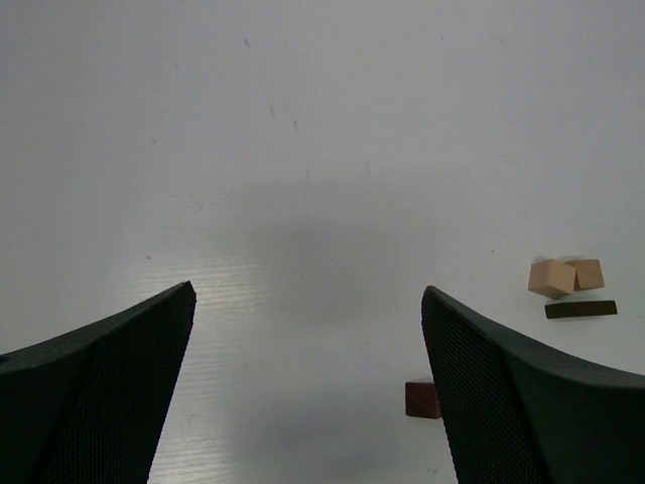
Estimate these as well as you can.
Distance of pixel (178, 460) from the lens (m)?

0.322 metres

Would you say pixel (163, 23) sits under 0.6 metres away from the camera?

yes

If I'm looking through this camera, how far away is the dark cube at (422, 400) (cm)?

35.9 centimetres

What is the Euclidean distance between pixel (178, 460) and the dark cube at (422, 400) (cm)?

21.6 centimetres

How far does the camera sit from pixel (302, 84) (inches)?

17.0 inches

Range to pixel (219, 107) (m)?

0.407 metres

